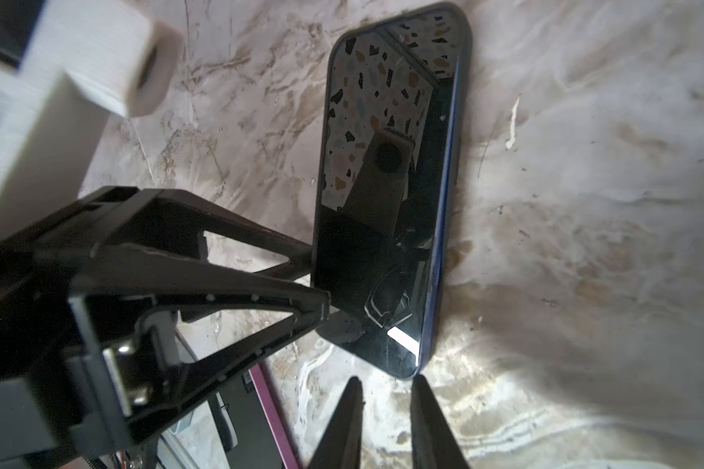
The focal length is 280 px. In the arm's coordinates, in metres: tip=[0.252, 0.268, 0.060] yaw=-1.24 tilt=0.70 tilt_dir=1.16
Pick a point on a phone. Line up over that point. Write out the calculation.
Phone: pixel (399, 63)
Where the gripper would land: (426, 352)
Error right in the picture ≈ -0.010 m
Error up in the picture ≈ 0.121 m
Picture right, in the arm's axes = (cos(yaw), sin(yaw)) = (cos(-1.24), sin(-1.24)) = (0.325, -0.946)
Picture up, in the arm's axes = (-sin(yaw), cos(yaw)) = (0.946, 0.325)
Move = error right × picture right + error up × picture up = -0.010 × (0.325, -0.946) + 0.121 × (0.946, 0.325) = (0.111, 0.049) m
Goal = tip + move = (0.252, 0.268) + (0.111, 0.049) = (0.363, 0.317) m
Distance to move = √(0.111² + 0.049²) = 0.121 m
Lined up before moving (within 0.02 m)? 0.121 ≥ 0.02, so no
